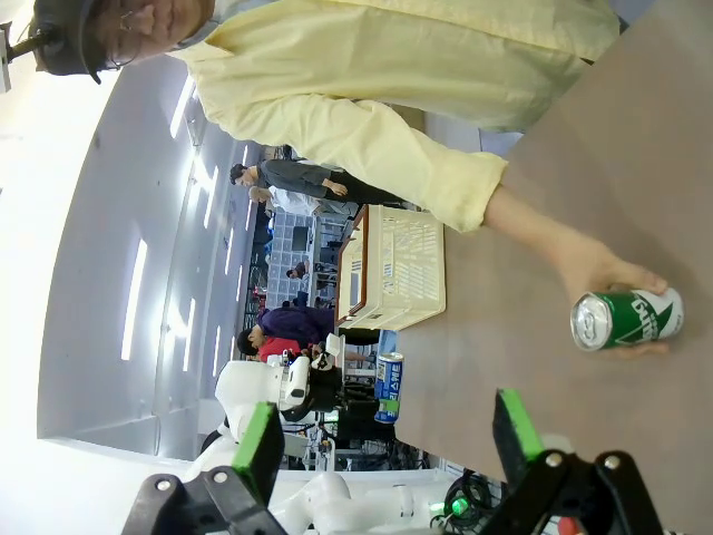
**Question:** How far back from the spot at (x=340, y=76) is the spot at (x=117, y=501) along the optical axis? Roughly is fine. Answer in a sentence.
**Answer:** Depth difference is 1.04m.

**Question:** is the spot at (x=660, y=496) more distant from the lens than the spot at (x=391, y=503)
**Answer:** no

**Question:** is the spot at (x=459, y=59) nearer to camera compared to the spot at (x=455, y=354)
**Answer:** yes

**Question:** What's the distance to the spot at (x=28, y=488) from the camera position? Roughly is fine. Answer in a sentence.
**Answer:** That's 1.43m.

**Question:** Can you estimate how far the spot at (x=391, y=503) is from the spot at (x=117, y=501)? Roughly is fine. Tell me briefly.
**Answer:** ~1.48m

